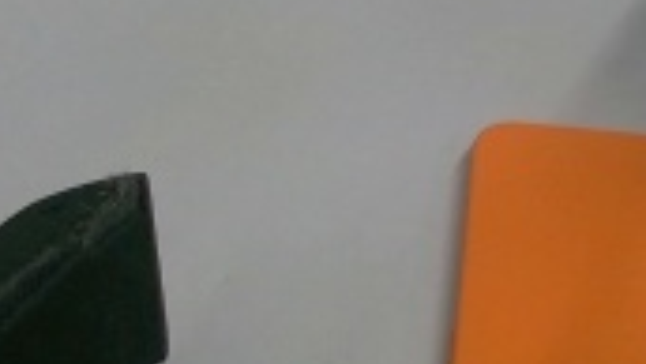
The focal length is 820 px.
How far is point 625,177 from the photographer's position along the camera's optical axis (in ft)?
0.84

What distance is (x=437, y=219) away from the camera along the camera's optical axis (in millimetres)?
266

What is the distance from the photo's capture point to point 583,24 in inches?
13.02

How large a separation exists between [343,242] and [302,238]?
0.01 metres

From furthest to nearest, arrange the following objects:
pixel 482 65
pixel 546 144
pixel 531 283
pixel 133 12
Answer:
pixel 133 12, pixel 482 65, pixel 546 144, pixel 531 283

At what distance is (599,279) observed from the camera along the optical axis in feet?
0.75

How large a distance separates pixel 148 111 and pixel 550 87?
0.15m

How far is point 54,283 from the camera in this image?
7.5cm

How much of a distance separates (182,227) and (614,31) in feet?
0.62

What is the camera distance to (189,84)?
31.8 centimetres

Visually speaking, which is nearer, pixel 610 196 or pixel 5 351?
pixel 5 351

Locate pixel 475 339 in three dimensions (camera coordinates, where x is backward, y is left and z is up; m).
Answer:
(-0.219, -0.042, -0.043)

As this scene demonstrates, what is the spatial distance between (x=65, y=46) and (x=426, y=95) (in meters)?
0.14

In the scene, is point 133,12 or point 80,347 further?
point 133,12

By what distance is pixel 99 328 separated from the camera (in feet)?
0.27

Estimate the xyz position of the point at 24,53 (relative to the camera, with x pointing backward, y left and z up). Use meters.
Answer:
(-0.336, 0.111, 0.049)

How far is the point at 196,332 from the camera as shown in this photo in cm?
24.4

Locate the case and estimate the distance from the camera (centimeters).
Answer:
[599,351], 21.3 centimeters
